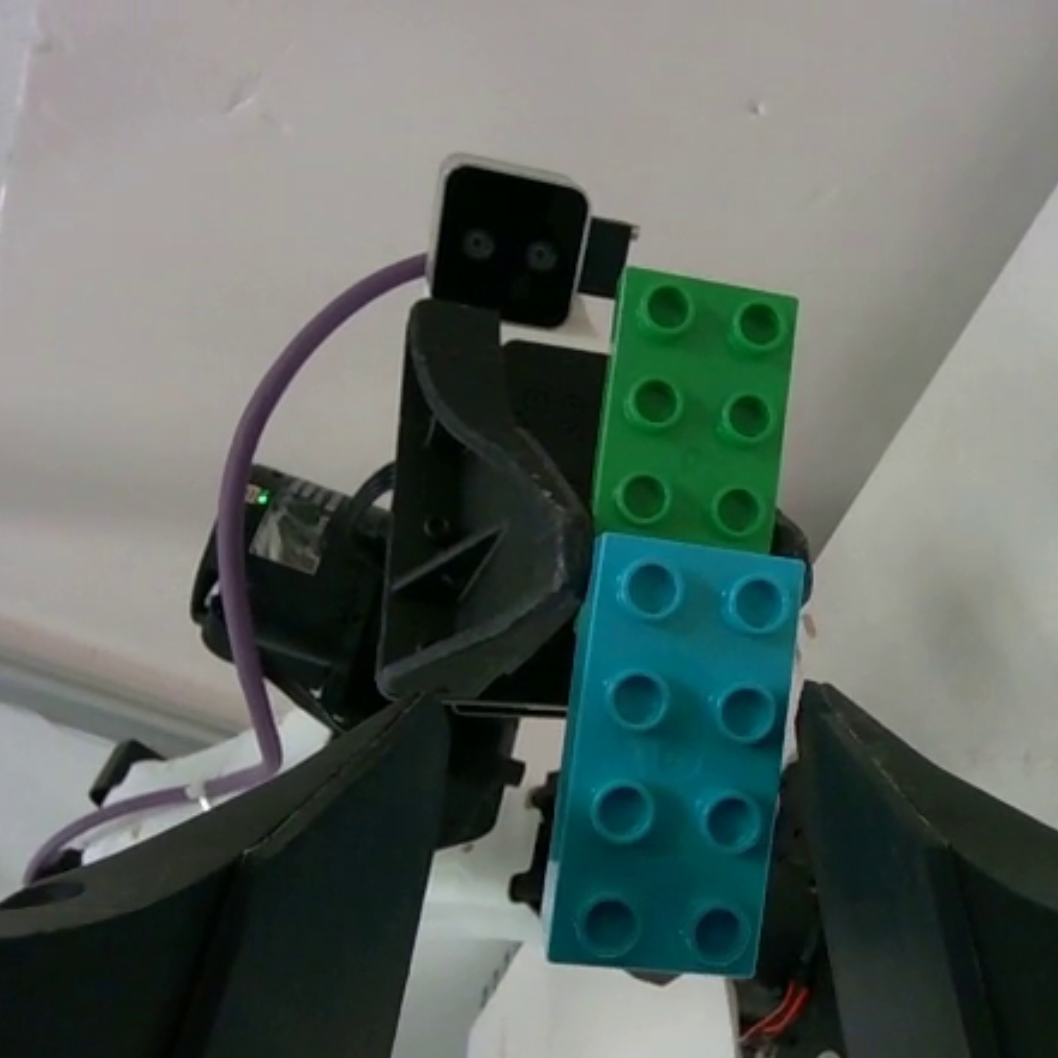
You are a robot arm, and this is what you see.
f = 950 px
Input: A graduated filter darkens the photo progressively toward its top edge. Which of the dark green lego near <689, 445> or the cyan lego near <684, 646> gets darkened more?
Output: The dark green lego.
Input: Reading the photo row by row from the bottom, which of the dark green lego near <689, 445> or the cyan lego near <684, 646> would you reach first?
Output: The cyan lego.
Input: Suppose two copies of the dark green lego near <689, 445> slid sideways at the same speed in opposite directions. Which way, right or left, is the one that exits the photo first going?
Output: Right.
